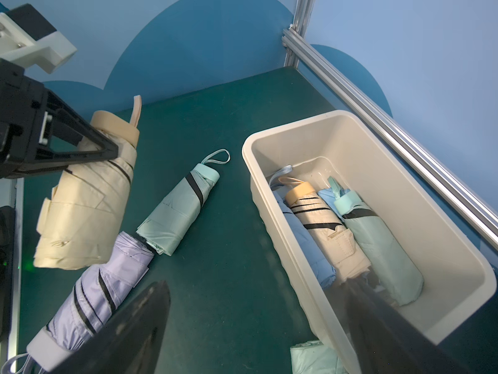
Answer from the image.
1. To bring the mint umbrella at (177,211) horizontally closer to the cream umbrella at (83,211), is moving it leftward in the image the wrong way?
no
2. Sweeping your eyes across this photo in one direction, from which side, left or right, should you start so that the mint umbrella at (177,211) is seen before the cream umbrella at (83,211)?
right
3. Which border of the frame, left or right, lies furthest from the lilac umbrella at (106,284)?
right
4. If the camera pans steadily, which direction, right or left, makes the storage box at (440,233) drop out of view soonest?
left
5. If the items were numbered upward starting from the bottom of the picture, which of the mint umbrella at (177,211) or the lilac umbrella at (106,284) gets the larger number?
the mint umbrella
